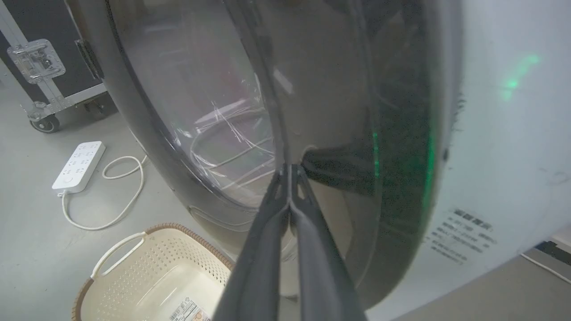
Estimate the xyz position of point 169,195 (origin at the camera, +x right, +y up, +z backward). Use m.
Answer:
(-0.374, -0.116, -0.709)

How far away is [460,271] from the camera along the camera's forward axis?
0.148 m

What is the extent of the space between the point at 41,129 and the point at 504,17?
4.667 feet

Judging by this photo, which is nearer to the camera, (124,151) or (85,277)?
(85,277)

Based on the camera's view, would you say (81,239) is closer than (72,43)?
Yes

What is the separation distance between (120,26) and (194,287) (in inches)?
21.38

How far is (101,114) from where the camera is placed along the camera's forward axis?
995mm

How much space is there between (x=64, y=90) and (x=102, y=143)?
0.242 meters

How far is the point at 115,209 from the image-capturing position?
66.9cm

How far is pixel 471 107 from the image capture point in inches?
3.80

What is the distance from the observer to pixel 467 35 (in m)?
0.085

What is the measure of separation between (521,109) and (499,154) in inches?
0.92

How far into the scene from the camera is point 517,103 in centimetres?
8.5

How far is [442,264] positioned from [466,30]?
5.98 inches

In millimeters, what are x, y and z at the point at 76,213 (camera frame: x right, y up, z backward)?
(-647, -169, -656)

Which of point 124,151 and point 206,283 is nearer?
point 206,283

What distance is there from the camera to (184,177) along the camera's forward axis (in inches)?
13.81

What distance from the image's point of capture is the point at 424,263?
165 mm

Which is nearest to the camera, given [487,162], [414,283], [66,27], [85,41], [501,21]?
[501,21]

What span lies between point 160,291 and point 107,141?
71.2 cm

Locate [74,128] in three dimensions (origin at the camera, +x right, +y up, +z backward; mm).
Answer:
(-954, 142, -959)

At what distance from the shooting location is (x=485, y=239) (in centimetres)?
12.4

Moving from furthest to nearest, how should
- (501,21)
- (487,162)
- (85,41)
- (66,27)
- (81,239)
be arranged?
(66,27), (81,239), (85,41), (487,162), (501,21)
